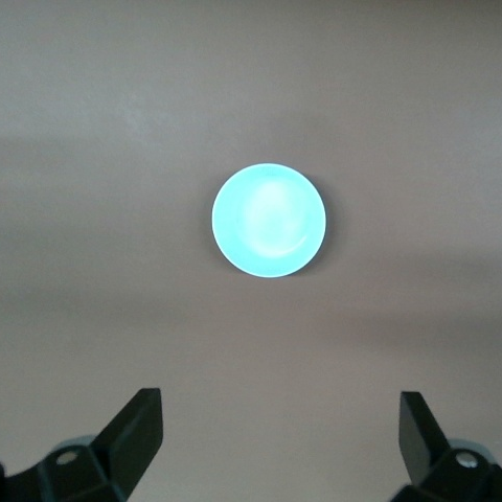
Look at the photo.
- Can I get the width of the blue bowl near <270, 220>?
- Approximately 123mm.
